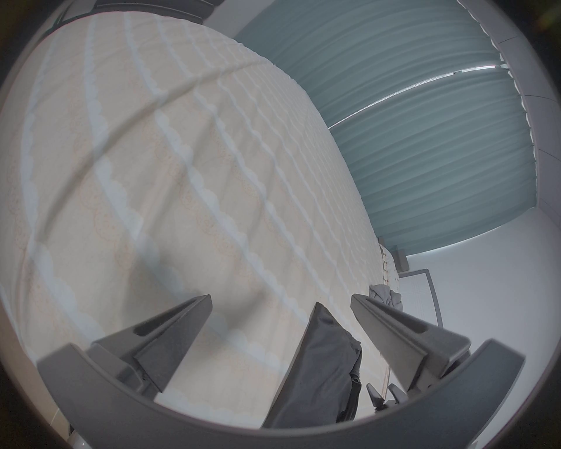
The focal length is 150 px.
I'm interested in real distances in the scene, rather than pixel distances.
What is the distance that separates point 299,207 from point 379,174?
144.6 cm

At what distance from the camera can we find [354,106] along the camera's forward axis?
3.468ft

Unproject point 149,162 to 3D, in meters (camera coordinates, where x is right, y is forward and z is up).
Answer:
(-0.116, 0.103, 0.055)

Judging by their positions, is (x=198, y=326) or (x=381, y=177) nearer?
(x=198, y=326)

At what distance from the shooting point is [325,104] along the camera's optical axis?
45.58 inches

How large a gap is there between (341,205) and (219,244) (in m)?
0.485

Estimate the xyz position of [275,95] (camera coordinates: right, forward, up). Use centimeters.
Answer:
(-1.2, 37.8, 39.7)

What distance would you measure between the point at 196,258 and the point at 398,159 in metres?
1.670

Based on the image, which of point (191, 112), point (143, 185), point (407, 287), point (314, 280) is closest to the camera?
point (143, 185)

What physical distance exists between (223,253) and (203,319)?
0.072 m

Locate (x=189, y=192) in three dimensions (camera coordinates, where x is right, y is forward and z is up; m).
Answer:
(-0.086, 0.130, 0.031)

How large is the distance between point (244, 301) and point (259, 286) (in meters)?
0.025

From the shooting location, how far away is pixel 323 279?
278 millimetres

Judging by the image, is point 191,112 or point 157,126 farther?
point 191,112

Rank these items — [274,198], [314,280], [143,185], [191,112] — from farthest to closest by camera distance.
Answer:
[314,280] > [274,198] > [191,112] > [143,185]

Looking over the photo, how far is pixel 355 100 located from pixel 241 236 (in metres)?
1.582

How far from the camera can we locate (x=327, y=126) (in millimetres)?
1262

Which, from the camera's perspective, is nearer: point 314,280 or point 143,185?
point 143,185

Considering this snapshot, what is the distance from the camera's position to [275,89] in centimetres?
40.0

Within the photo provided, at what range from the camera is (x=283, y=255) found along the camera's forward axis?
0.210 m

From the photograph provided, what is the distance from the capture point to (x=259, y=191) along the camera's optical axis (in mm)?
205

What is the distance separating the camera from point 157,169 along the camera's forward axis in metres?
0.109

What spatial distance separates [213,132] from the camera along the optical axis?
16.6cm
